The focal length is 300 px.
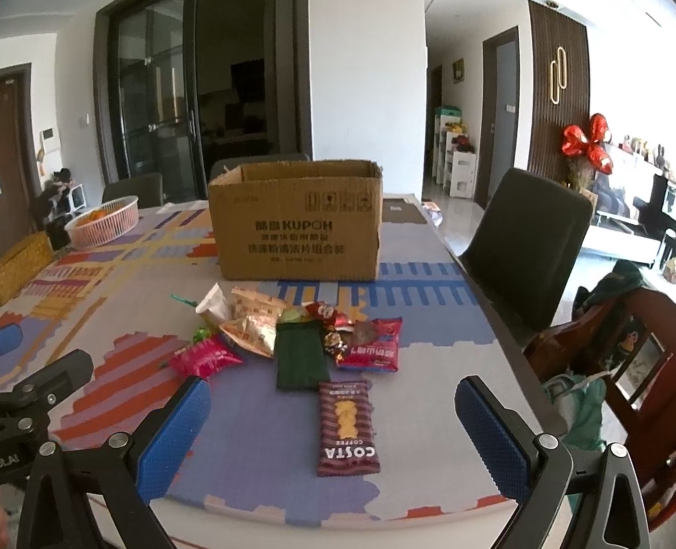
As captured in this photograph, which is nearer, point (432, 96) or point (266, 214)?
point (266, 214)

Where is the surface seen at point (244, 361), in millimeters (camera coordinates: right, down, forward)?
(-99, 92, 293)

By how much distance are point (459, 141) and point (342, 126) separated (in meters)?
2.664

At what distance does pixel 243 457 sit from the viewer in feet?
0.647

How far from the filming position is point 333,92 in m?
1.324

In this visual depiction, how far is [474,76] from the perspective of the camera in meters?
2.860

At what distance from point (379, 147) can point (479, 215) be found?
78.17 inches

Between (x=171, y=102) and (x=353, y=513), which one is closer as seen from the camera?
(x=353, y=513)

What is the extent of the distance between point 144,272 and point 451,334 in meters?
0.520

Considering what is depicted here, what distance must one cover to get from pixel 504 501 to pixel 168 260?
2.012 ft

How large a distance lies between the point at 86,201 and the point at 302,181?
2.372 meters

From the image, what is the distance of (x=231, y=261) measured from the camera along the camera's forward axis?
41.3 cm

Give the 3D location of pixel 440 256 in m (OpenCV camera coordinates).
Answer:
(0.177, -0.033, 0.494)

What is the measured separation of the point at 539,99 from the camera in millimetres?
1720

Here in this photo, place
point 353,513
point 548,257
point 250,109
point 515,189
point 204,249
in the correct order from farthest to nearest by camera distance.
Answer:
point 250,109 → point 515,189 → point 548,257 → point 204,249 → point 353,513

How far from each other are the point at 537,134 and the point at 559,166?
1.240ft

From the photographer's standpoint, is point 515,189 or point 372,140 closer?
point 515,189

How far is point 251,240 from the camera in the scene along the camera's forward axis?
1.292 feet

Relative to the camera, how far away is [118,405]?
0.225m

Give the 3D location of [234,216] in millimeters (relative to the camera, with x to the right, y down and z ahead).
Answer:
(-138, -79, 376)

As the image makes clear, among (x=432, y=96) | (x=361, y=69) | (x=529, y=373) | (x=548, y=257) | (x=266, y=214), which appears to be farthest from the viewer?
(x=432, y=96)

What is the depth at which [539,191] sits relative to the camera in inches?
25.69

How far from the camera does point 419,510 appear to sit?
0.505 ft
